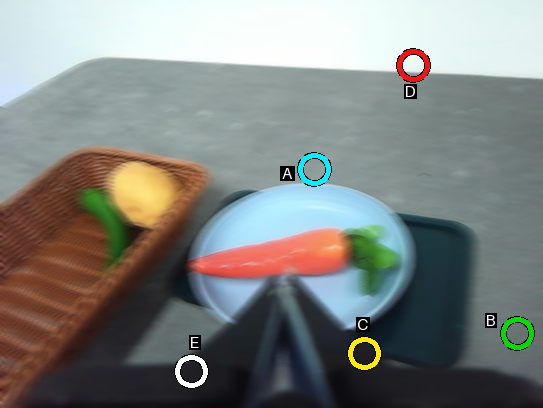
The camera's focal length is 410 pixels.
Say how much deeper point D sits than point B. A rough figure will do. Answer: 15 inches
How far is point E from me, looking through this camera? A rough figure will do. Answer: 2 inches
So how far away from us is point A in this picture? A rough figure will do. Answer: 21 inches
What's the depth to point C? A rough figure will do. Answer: 3 inches
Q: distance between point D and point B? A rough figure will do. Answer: 20 inches
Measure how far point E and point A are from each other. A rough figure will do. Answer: 19 inches
